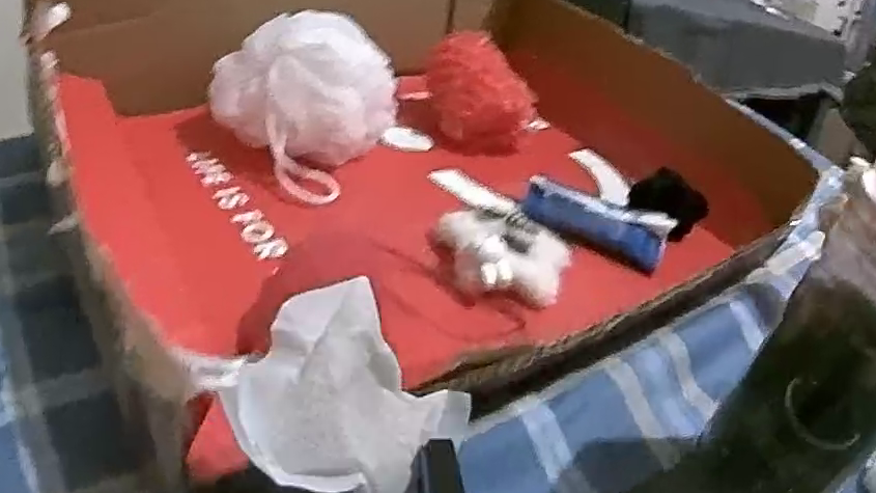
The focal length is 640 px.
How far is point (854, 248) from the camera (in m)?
0.14
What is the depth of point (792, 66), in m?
1.19
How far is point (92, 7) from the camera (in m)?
0.28
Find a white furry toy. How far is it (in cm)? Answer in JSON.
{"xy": [502, 253], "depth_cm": 25.4}
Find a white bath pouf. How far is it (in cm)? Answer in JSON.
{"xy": [303, 87], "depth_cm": 28.9}
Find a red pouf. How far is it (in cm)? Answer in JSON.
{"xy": [474, 90], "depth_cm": 35.1}
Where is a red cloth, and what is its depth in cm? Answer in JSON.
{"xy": [173, 199], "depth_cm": 28.2}
